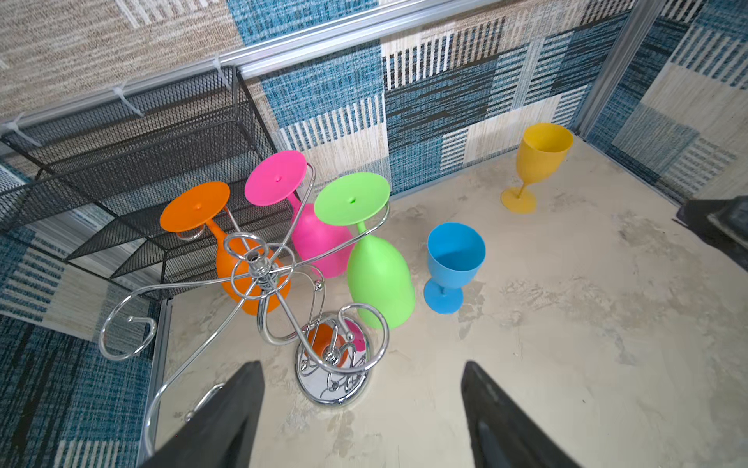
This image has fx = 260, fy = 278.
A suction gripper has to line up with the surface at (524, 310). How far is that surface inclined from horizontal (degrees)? 0°
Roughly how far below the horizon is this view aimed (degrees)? 54°
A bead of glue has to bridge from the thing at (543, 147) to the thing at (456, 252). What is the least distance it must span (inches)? 8 inches
